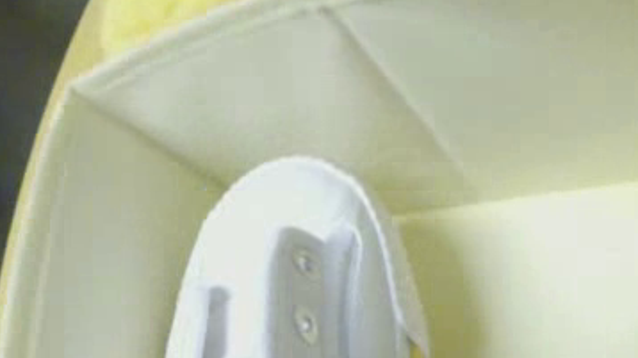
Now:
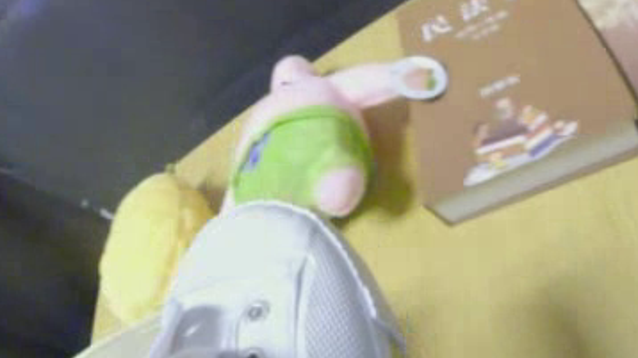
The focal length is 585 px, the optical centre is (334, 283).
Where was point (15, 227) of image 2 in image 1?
out of view
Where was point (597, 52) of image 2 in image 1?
out of view
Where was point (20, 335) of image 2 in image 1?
out of view
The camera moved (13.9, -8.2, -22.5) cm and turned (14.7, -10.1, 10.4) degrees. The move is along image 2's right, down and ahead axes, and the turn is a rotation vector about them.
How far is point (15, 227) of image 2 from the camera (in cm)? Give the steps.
Same point in image 1: out of view, so can't triangulate
Depth ≈ 90.9 cm
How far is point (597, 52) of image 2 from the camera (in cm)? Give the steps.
Same point in image 1: out of view, so can't triangulate
Depth ≈ 35.2 cm
